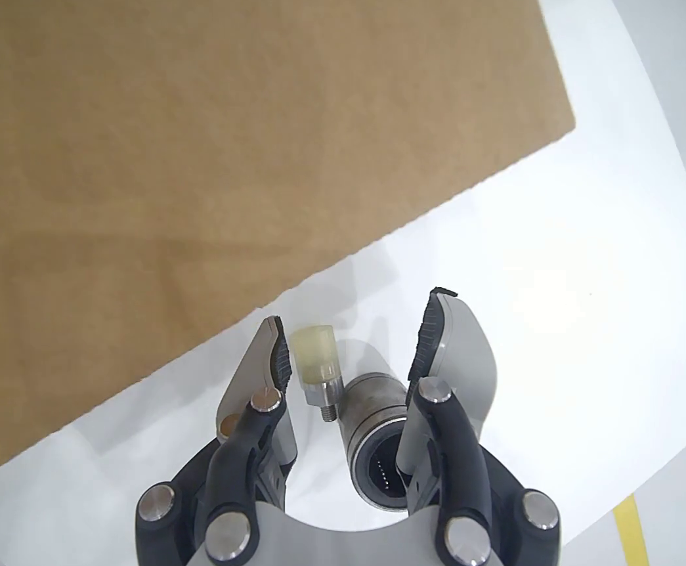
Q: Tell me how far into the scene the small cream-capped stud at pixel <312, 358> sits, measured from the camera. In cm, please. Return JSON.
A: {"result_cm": 18.9}
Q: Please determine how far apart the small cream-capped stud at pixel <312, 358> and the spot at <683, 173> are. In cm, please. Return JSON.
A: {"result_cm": 31.6}
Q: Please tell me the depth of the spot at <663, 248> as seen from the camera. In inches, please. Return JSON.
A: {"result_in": 9.2}
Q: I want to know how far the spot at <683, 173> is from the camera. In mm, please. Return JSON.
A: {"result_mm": 230}
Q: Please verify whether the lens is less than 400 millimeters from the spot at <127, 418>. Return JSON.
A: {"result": true}
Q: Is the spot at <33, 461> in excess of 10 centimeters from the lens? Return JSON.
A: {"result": true}
